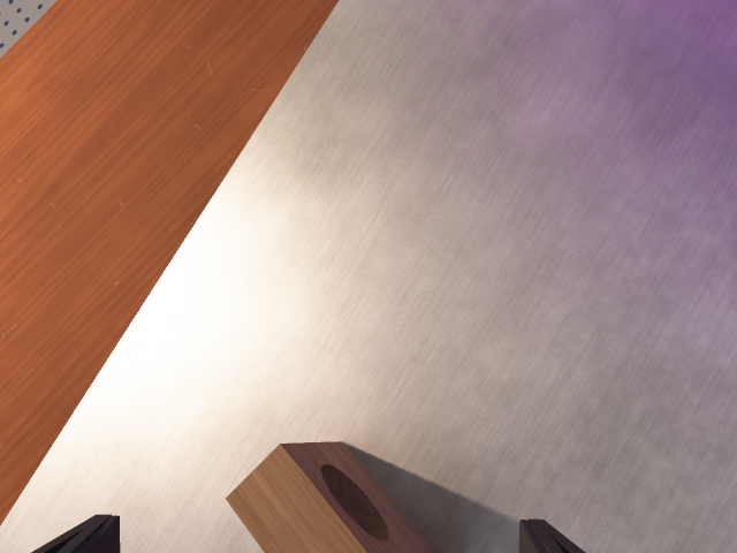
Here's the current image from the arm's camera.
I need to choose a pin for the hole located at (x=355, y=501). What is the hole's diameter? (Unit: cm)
3.1 cm
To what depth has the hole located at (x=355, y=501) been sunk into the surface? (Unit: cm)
0.8 cm
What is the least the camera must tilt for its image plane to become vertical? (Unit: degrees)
69°
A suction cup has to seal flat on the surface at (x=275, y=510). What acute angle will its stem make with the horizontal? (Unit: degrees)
90°
